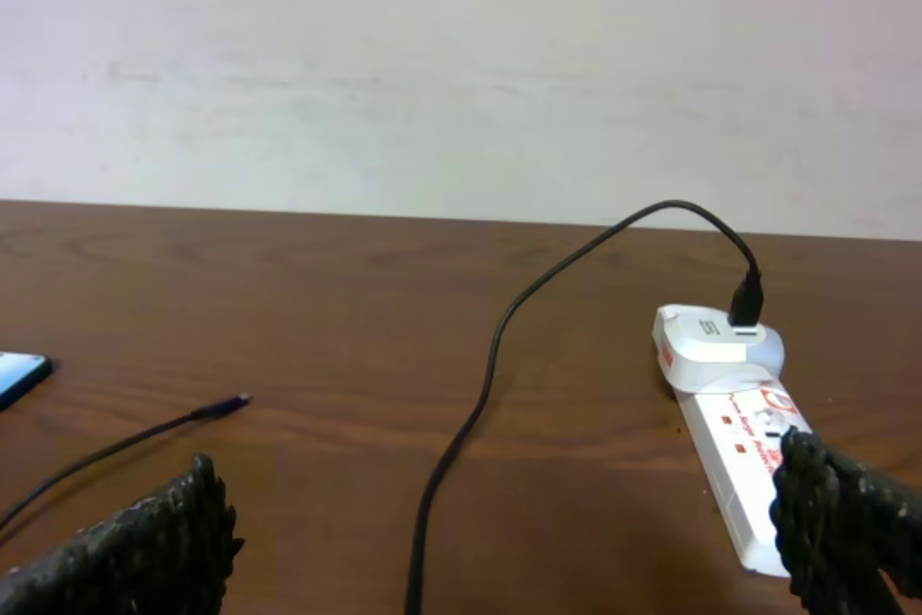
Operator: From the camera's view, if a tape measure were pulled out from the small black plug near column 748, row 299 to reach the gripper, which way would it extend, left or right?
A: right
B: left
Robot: B: left
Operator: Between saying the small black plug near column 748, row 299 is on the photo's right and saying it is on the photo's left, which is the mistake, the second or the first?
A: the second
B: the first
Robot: A: the second
